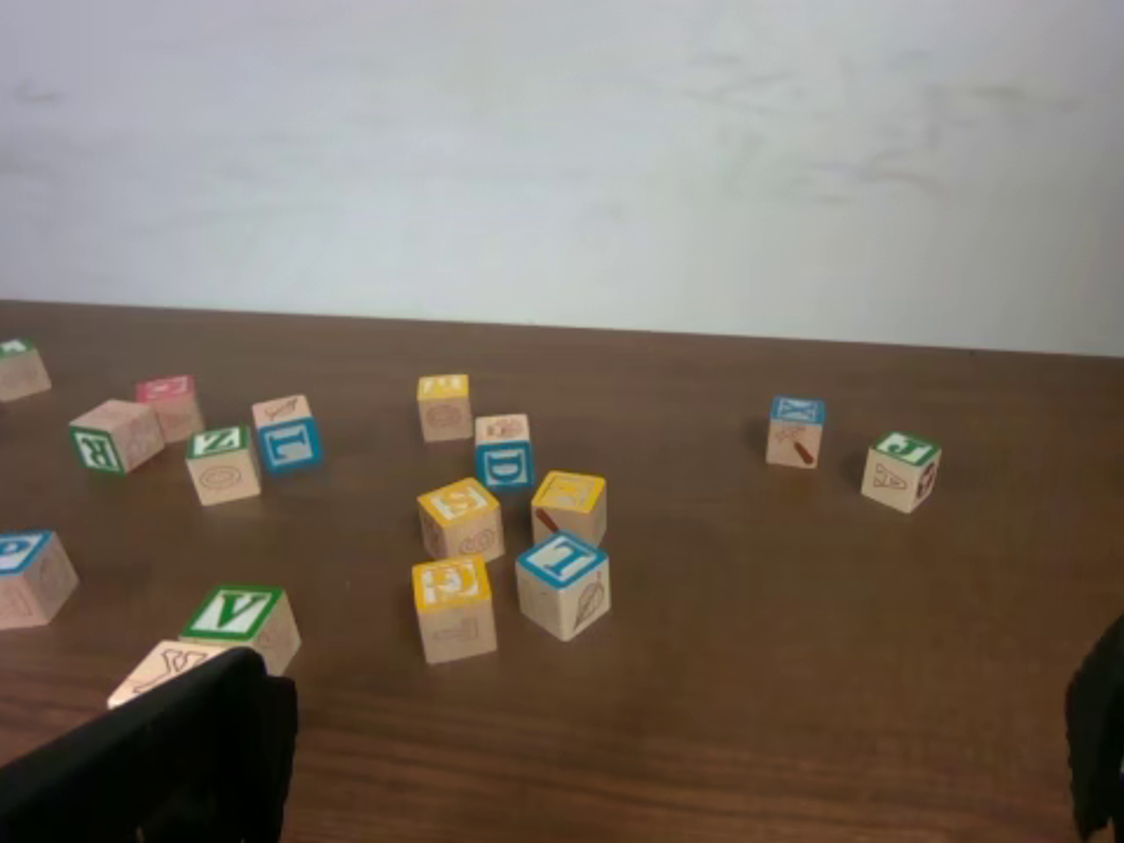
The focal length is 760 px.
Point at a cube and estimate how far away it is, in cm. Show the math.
Pixel: (12, 581)
Edges: (8, 536), (18, 626)
Size in the image = √((18 - 8)² + (626 - 536)²) = 91 px
Real size ≈ 4.1 cm
Distance = focal length × real size / size in the image = 760 × 4.1 / 91 = 34.2 cm
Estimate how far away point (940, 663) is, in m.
0.324
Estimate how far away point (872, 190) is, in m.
0.563
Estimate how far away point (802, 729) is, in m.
0.295
